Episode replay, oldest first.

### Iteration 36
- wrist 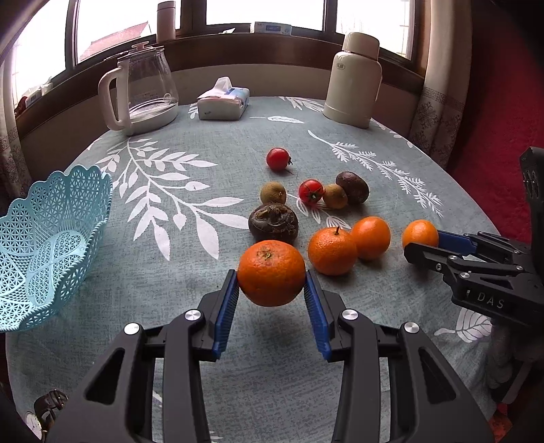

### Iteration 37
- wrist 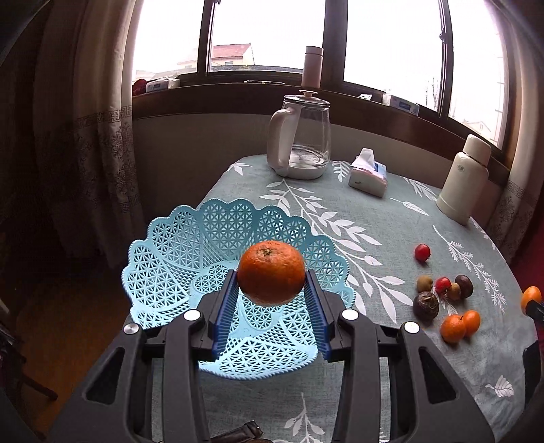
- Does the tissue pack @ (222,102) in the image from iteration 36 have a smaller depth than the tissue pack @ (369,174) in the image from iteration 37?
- Yes.
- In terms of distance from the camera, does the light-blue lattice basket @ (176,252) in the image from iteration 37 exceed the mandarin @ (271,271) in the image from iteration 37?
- Yes.
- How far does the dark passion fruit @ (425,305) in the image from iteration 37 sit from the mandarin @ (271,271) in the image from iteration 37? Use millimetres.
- 228 millimetres.
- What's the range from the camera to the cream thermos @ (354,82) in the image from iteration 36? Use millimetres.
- 364 millimetres.
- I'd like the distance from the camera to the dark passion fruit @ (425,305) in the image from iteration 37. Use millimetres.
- 194 millimetres.
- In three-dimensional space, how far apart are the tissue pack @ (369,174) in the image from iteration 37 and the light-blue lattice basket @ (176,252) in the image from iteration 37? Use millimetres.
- 427 millimetres.
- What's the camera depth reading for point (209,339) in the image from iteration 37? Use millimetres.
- 68 millimetres.
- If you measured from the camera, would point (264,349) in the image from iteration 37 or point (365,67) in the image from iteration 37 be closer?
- Point (264,349) in the image from iteration 37.
